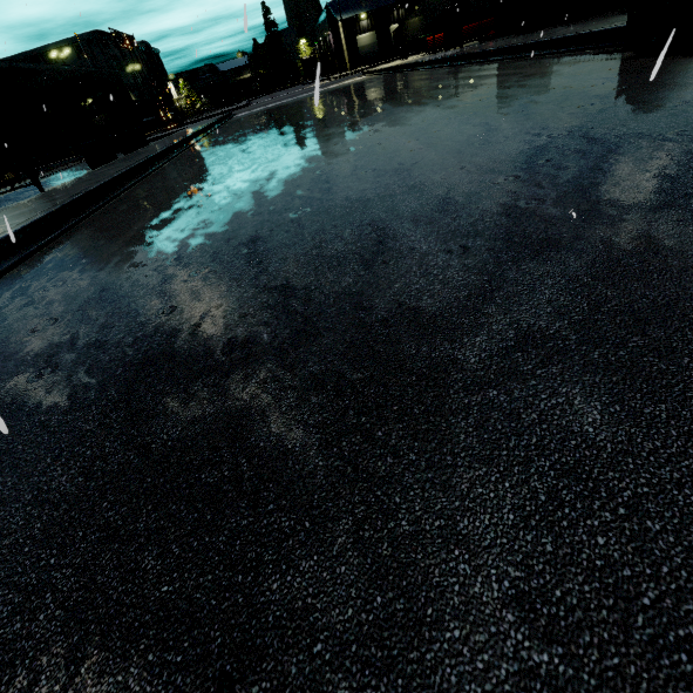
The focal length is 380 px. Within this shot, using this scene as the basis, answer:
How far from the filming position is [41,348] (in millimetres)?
2558

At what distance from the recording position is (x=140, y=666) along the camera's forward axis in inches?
35.6

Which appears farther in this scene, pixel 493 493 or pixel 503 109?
pixel 503 109

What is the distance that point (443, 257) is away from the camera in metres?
2.18

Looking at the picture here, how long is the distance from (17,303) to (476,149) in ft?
15.7

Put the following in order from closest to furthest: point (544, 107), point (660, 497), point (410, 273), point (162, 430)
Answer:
point (660, 497)
point (162, 430)
point (410, 273)
point (544, 107)

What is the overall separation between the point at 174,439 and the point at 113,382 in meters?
0.73

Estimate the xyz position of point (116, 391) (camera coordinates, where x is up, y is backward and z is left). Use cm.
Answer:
(-22, -190, 116)

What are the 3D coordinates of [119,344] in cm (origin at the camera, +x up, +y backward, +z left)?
(2, -232, 141)

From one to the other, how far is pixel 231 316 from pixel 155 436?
0.90m

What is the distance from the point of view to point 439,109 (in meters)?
6.65

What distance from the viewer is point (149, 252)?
3825 millimetres

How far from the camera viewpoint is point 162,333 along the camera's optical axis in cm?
229

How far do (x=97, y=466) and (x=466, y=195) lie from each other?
9.49ft

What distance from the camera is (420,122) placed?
605cm

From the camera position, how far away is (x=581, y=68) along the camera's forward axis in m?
6.41

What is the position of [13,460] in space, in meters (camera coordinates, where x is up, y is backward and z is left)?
(-0.50, -1.66, 1.47)

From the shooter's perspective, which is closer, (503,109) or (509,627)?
(509,627)

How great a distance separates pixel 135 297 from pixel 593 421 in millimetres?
3029

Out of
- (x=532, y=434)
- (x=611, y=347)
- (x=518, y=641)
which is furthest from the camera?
(x=611, y=347)

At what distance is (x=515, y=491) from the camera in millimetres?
1013

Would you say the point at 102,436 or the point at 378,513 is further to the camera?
the point at 102,436

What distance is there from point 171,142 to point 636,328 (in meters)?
18.1
